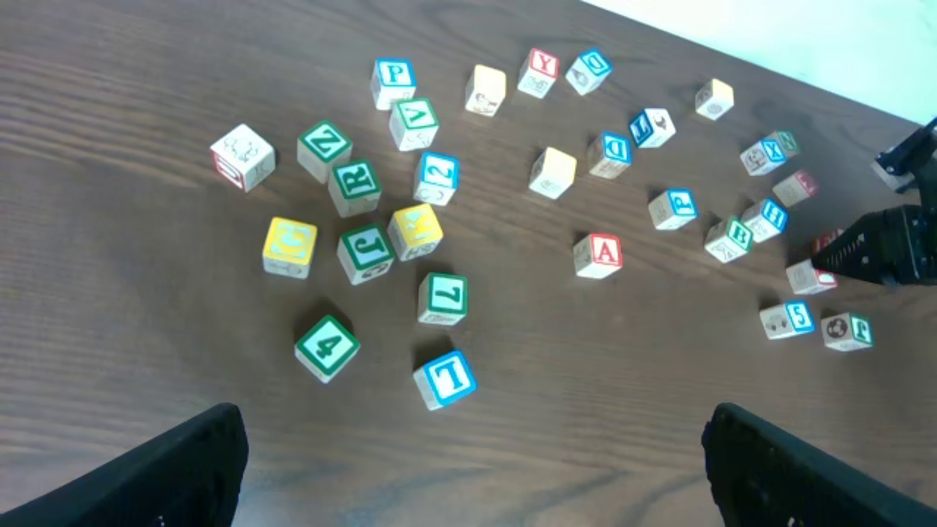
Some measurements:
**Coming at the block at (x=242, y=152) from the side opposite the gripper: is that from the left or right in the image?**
left

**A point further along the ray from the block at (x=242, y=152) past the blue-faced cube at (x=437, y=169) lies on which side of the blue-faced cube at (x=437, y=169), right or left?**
right

